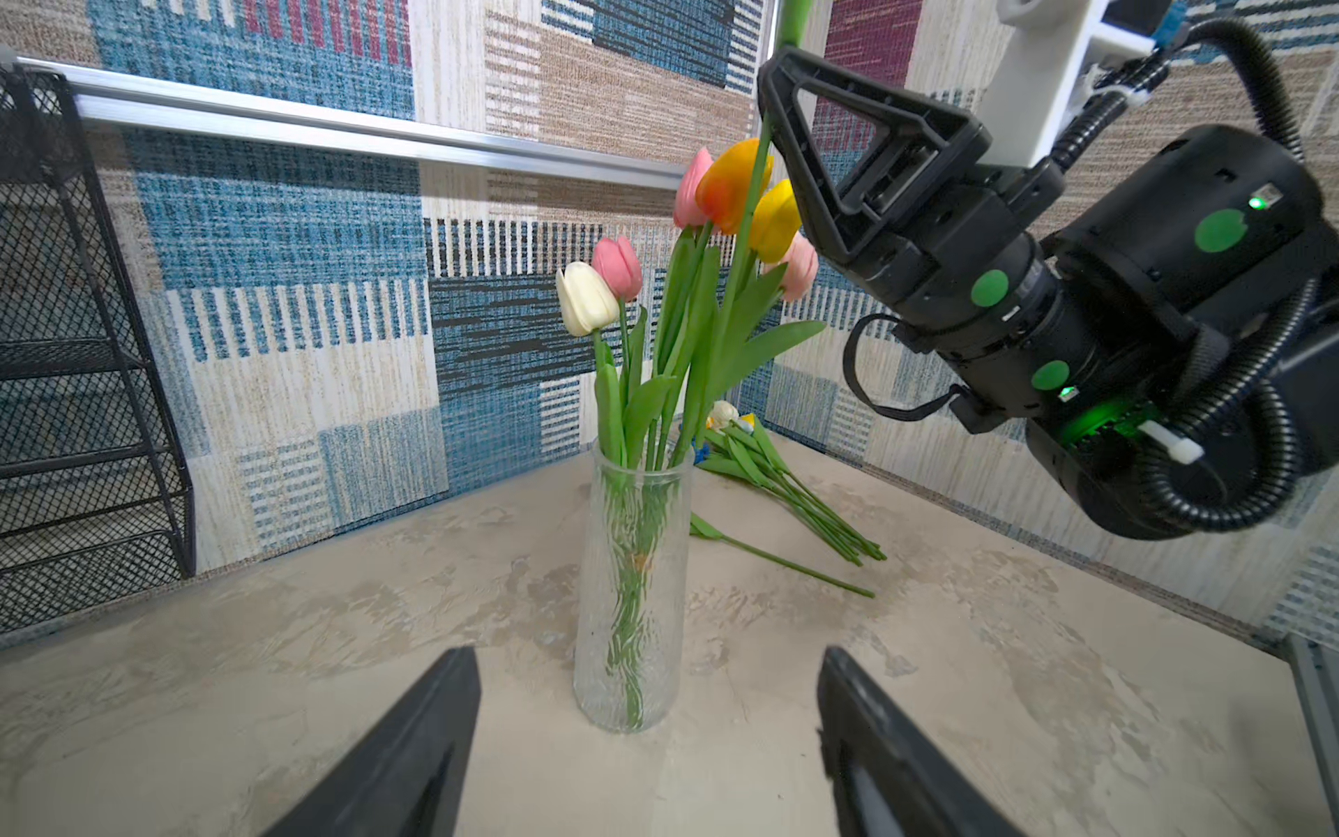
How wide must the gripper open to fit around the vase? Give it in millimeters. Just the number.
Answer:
72
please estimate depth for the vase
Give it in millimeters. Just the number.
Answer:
296
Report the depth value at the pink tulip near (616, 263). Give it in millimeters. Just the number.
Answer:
303
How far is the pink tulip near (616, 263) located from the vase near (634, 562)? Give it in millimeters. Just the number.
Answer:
179
